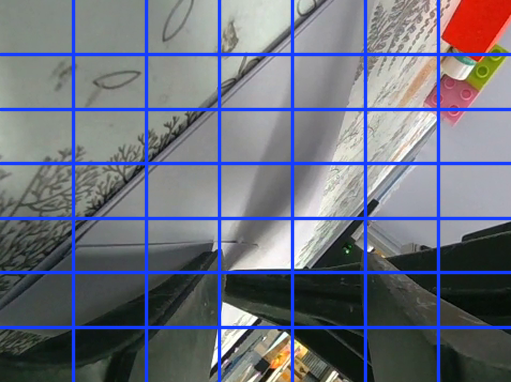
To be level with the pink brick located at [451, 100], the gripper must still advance 22.7 centimetres.
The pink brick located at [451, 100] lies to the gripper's right.
